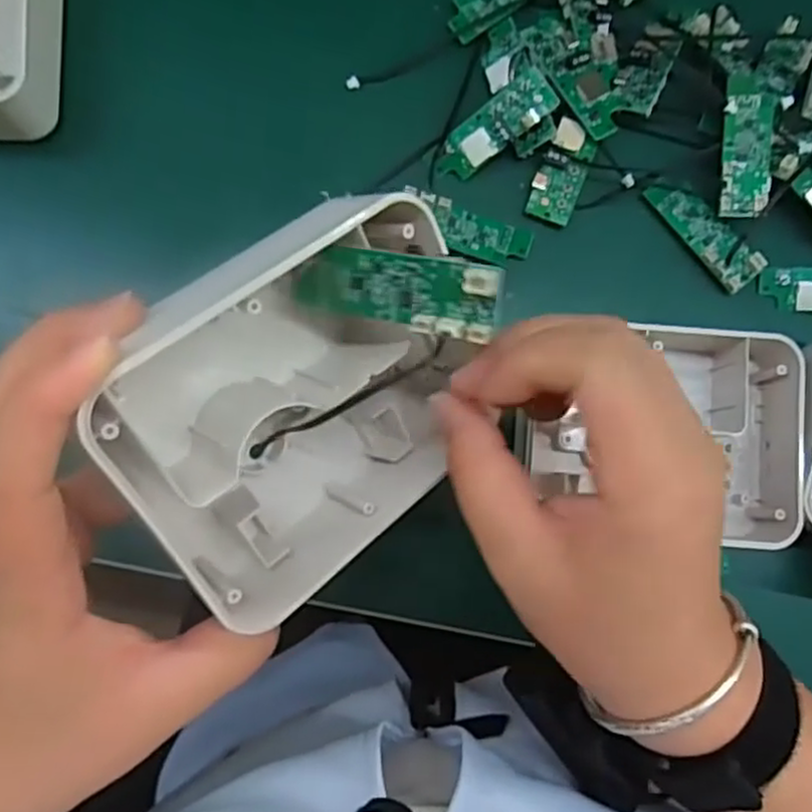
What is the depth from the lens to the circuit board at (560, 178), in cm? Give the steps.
Edge pixels: (577, 122), (539, 220)
Actual size across the line of sight: about 5.3 cm
Size in pixels = sqrt((577 - 539)^2 + (220 - 122)^2) = 105 px
Focal length: about 740 px
Depth = focal length * actual size / size in pixels = 740 * 5.3 / 105 = 37.4 cm
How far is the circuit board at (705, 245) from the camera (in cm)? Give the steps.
Edge pixels: (653, 185), (744, 287)
Actual size across the line of sight: about 7.0 cm
Size in pixels = sqrt((744 - 653)^2 + (287 - 185)^2) = 137 px
Depth = focal length * actual size / size in pixels = 740 * 7.0 / 137 = 37.8 cm
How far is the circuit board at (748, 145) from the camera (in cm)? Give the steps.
Edge pixels: (753, 75), (739, 218)
Actual size across the line of sight: about 7.3 cm
Size in pixels = sqrt((753 - 739)^2 + (218 - 75)^2) = 144 px
Depth = focal length * actual size / size in pixels = 740 * 7.3 / 144 = 37.5 cm
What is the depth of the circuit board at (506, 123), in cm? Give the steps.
Edge pixels: (439, 173), (548, 82)
Actual size across the line of sight: about 7.2 cm
Size in pixels = sqrt((548 - 439)^2 + (173 - 82)^2) = 142 px
Depth = focal length * actual size / size in pixels = 740 * 7.2 / 142 = 37.5 cm
